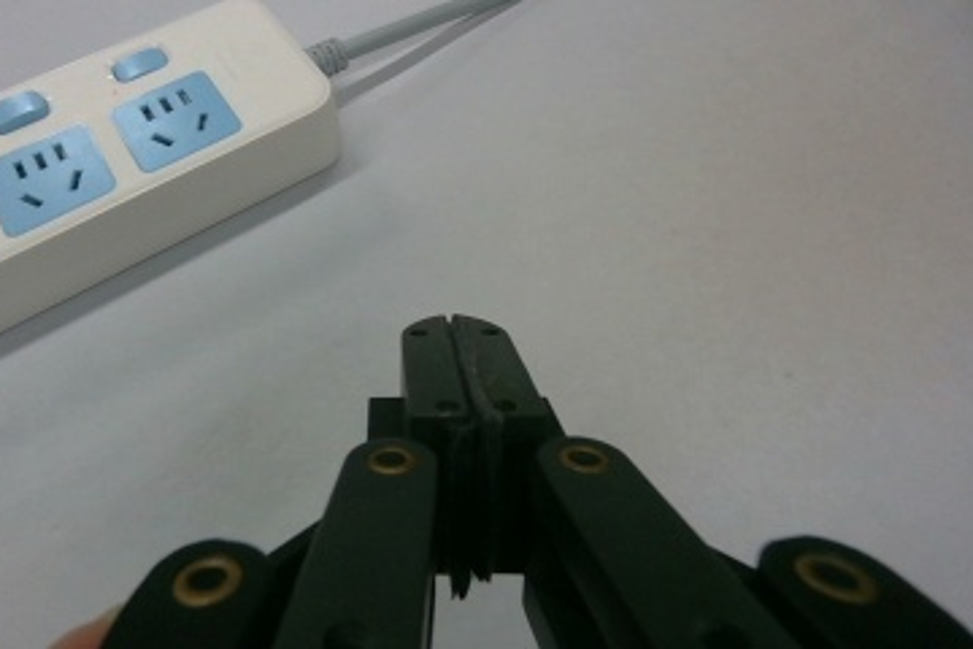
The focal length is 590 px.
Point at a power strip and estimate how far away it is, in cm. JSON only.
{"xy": [33, 174], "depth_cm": 17.8}
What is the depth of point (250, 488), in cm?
16.5
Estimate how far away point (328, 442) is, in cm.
17.0
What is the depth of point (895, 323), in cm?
18.5
